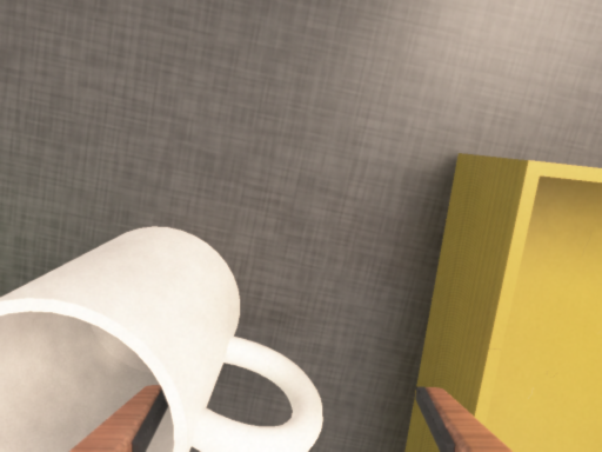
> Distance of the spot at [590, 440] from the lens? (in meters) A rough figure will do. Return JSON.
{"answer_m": 0.19}
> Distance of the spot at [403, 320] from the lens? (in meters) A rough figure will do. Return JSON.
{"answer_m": 0.18}
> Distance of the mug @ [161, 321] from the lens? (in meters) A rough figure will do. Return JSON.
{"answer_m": 0.11}
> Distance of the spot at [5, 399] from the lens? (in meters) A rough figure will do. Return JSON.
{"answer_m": 0.13}
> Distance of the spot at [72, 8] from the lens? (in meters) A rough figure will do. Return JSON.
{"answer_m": 0.16}
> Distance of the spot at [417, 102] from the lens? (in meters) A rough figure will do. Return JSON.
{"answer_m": 0.17}
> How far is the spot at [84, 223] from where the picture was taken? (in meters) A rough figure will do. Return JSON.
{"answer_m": 0.18}
